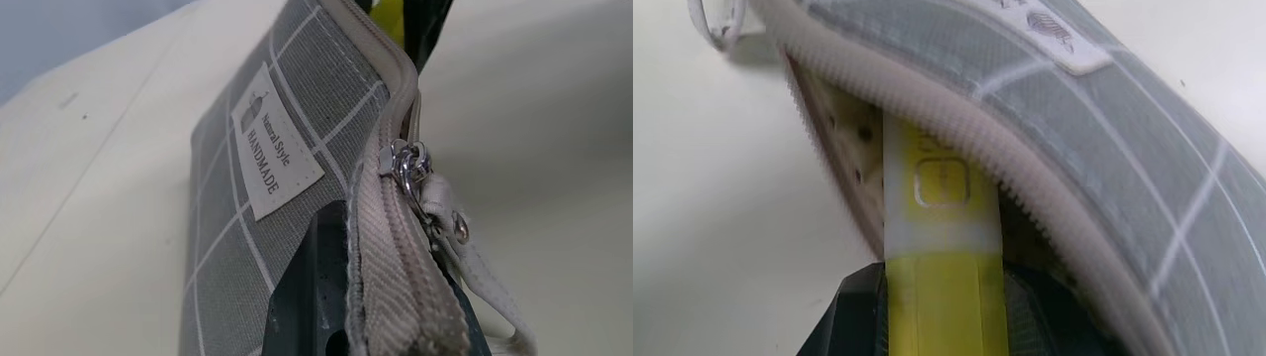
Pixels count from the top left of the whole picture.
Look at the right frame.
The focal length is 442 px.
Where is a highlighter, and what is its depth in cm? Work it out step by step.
Location: (946, 342)
Edges: (886, 274), (1003, 272)
Span in pixels = √((1003 − 886)² + (274 − 272)²) = 117 px
Physical span ≈ 2.3 cm
Depth = focal length × physical span / span in pixels = 442 × 2.3 / 117 = 8.7 cm
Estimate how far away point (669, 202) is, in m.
0.143
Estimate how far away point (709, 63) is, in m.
0.151
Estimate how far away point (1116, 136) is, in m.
0.083
